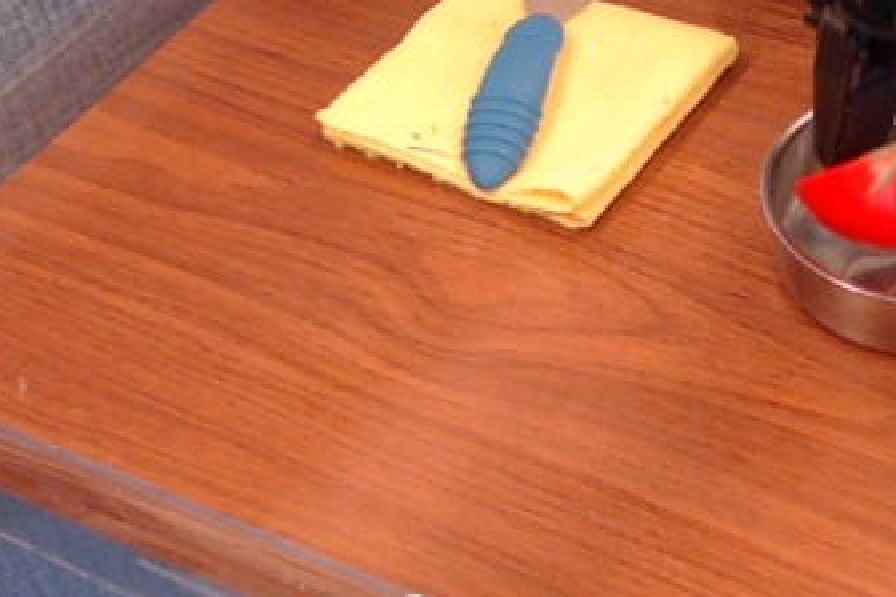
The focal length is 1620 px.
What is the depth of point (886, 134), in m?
0.493
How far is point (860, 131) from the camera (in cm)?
48.1
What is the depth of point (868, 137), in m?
0.486
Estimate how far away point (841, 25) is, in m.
0.453
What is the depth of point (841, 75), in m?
0.460
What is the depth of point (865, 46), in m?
0.454
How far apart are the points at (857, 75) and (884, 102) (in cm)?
2.2
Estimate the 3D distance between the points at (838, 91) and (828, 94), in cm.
0.5
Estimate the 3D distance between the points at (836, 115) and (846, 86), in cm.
1.1
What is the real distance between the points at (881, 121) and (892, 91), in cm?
1.0
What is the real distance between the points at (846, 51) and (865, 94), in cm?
2.0
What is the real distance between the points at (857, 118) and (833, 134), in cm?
0.9
